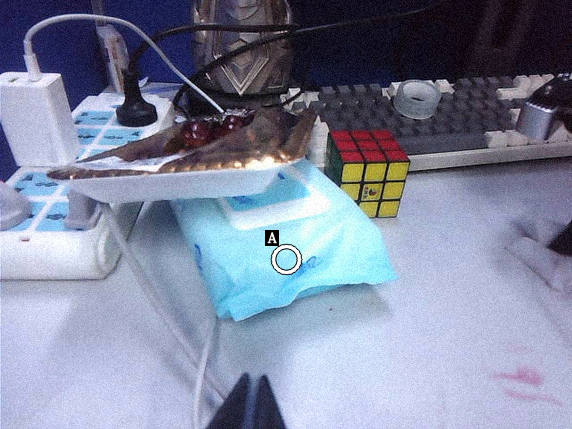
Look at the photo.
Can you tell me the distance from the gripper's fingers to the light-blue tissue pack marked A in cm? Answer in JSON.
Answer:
{"result_cm": 15.3}
